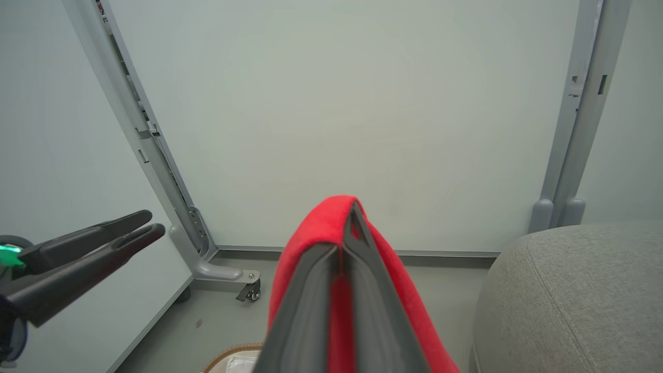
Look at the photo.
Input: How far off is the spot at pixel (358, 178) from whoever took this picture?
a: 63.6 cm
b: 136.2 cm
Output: a
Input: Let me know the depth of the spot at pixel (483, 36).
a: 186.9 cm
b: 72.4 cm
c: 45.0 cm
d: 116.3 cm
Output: c
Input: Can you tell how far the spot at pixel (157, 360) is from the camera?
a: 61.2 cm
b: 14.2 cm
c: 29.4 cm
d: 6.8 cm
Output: a
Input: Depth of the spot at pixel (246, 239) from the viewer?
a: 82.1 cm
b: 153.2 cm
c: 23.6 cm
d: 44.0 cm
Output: a
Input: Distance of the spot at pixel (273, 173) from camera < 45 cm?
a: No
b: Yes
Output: a
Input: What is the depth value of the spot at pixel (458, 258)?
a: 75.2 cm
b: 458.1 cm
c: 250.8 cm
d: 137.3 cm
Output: a
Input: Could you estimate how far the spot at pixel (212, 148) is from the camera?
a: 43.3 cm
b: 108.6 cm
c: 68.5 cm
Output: c
